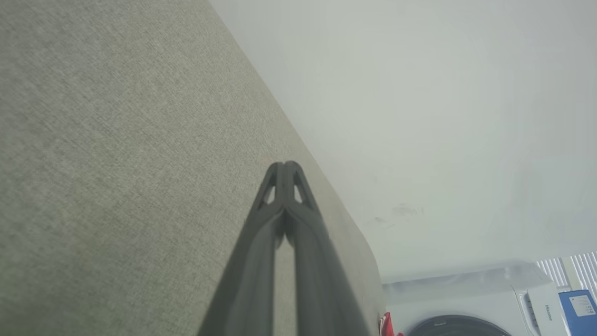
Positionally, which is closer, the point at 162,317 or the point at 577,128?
the point at 162,317

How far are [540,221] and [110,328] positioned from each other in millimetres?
1198

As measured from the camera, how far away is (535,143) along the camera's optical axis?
688mm

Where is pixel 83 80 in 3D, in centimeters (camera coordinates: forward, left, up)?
(15.7, 13.8, 5.6)

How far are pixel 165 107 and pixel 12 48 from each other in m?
0.10

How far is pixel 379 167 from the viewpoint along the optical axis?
0.77m

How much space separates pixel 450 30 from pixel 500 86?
0.651 ft

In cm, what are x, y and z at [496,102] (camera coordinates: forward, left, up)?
(61.6, -47.9, 15.8)

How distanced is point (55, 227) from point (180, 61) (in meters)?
0.18

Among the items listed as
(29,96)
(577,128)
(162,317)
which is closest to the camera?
(29,96)

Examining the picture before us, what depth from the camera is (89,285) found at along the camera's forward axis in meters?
0.14

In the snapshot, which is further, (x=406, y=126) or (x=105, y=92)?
(x=406, y=126)

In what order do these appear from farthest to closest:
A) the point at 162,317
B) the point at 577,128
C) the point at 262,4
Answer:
1. the point at 577,128
2. the point at 262,4
3. the point at 162,317

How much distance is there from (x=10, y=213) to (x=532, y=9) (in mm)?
777

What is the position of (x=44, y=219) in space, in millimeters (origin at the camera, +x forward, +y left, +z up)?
(124, 126, -26)

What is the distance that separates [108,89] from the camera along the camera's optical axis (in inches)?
6.70

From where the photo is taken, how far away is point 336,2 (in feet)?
1.62

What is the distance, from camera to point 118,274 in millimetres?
148

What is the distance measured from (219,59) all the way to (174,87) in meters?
0.10

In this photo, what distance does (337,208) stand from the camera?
501mm

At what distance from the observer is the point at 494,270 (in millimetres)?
1085

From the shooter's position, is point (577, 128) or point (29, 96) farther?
point (577, 128)

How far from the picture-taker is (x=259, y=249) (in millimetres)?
69
